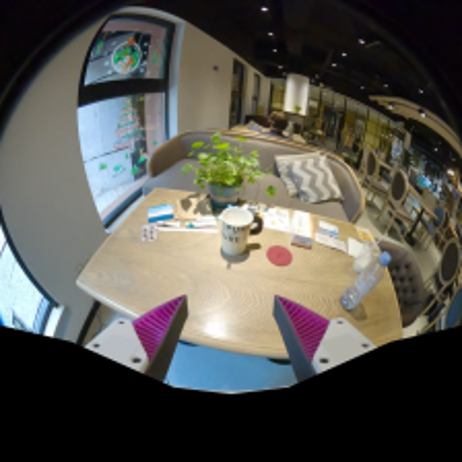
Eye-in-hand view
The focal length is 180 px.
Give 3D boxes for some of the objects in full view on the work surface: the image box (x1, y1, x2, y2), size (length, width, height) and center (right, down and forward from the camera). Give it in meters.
1. white mug: [221, 206, 264, 256], [0.123, 0.094, 0.131], [0.024, 0.008, 0.556] m

